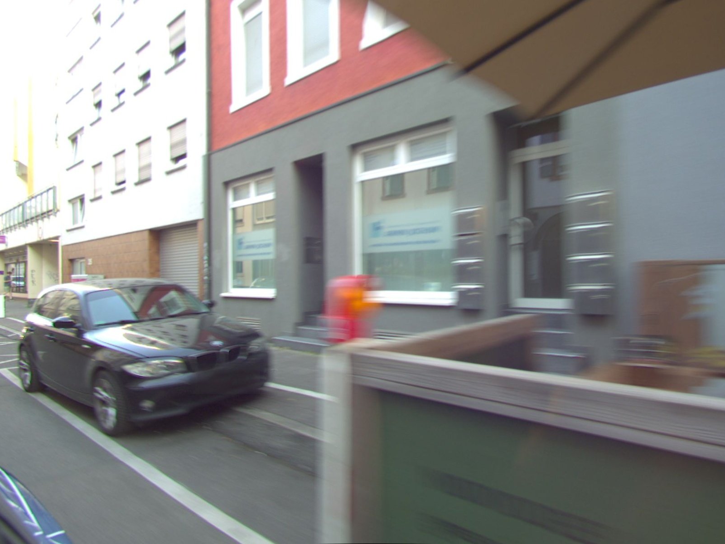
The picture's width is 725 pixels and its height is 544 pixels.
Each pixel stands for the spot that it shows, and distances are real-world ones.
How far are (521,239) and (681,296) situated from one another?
7.37 feet

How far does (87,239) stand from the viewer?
16882mm

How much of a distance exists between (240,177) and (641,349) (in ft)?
26.3

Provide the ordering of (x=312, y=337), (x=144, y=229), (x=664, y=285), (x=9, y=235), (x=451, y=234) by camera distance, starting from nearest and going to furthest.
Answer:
(x=664, y=285)
(x=451, y=234)
(x=312, y=337)
(x=144, y=229)
(x=9, y=235)

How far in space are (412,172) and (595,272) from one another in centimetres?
302

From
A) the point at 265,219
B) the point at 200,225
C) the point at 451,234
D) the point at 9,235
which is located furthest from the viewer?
the point at 9,235

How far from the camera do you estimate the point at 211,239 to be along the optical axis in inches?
412

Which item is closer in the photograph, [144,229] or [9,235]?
[144,229]

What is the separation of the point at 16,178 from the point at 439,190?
33.8 meters

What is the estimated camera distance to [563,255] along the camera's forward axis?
5.73 meters

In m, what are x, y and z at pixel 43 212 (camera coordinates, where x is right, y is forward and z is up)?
(-14.18, 20.60, 2.56)

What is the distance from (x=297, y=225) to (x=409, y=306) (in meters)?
3.02

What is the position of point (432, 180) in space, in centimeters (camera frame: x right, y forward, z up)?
(107, 693, 137)

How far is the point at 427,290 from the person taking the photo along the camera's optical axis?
699 centimetres

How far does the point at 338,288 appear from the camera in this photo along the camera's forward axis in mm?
7563

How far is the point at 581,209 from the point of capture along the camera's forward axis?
15.9 feet

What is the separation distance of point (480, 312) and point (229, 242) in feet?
21.2

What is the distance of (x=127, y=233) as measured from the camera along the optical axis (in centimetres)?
1422

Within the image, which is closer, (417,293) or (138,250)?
(417,293)

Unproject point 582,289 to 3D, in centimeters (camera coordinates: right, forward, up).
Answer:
(240, 485, -19)

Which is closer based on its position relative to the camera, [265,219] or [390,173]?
[390,173]

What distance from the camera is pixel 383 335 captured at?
272 inches

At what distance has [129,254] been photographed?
1413cm
